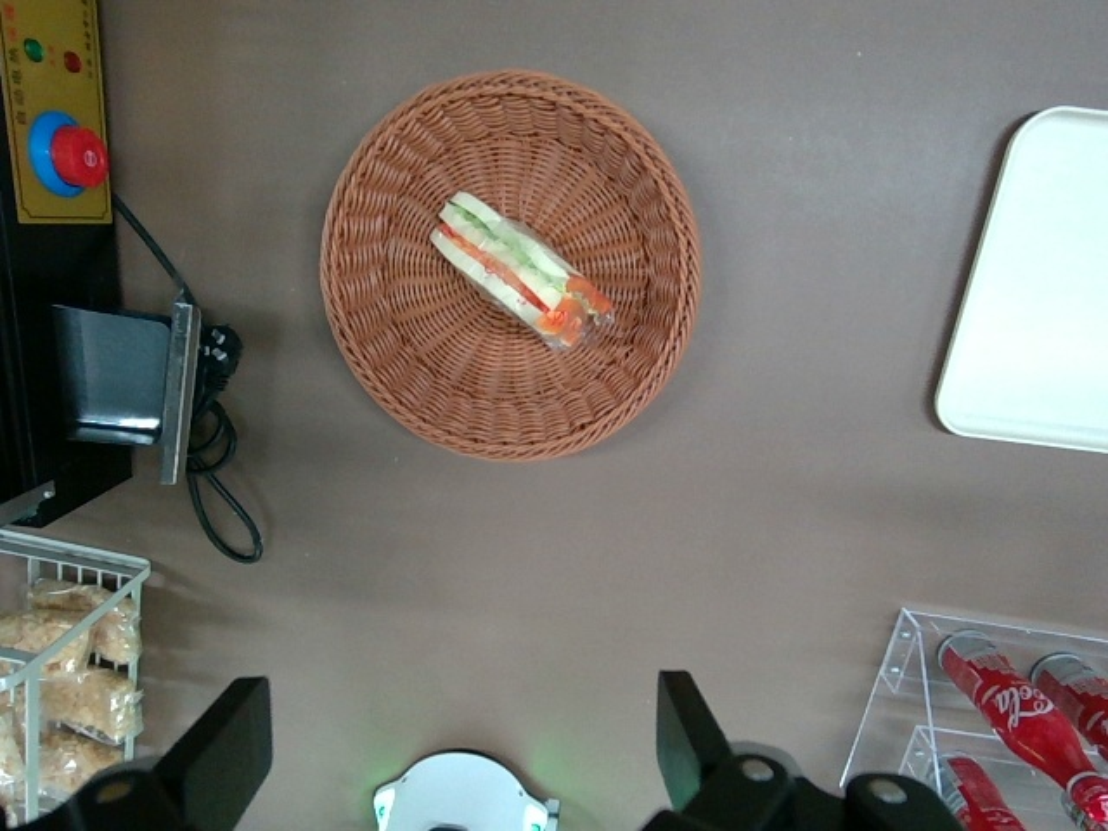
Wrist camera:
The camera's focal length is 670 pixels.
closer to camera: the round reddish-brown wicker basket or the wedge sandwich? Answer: the wedge sandwich
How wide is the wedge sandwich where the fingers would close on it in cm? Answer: ~5.2 centimetres
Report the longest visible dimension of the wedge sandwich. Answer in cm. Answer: ~14.6 centimetres
